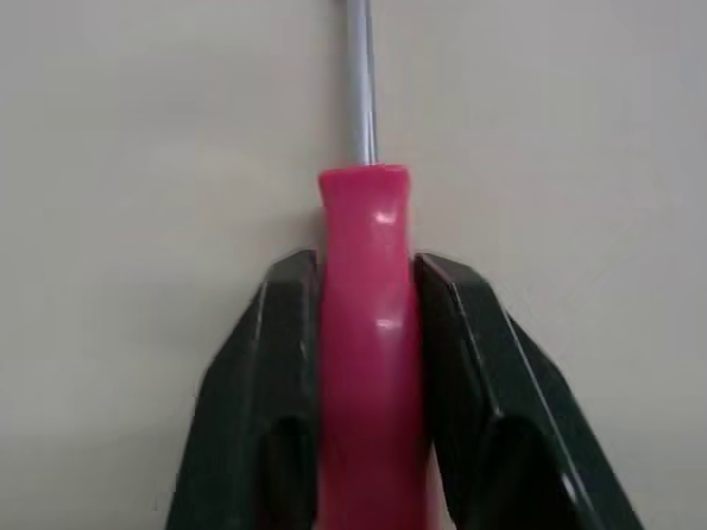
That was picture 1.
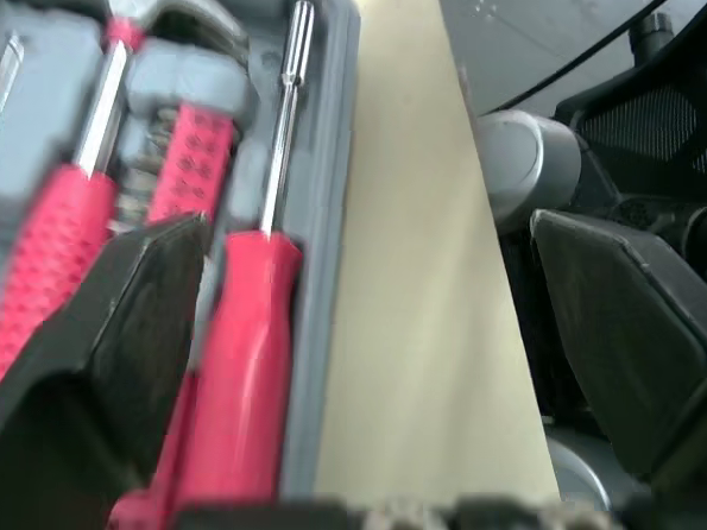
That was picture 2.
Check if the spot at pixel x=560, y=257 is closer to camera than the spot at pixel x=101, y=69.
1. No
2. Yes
2.
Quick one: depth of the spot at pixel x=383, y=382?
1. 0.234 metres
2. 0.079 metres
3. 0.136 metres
3.
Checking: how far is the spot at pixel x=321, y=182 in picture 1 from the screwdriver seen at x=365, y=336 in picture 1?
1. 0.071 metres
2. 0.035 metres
2.
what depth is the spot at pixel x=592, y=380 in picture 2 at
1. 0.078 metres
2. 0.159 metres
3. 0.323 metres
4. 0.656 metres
1.
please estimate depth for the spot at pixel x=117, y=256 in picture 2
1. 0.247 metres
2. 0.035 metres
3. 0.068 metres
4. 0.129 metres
3.
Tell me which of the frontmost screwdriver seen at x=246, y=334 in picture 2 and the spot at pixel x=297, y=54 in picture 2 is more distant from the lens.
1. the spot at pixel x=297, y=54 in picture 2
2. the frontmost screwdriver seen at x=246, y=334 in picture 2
1.
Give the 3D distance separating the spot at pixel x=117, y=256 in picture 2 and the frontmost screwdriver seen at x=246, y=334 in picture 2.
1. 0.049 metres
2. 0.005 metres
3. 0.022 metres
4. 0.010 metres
1.
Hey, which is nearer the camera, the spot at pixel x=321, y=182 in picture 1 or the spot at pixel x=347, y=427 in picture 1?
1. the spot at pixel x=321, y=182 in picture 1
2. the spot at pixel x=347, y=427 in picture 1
2.
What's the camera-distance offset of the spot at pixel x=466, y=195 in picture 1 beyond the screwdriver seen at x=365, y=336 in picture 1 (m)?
0.022 metres
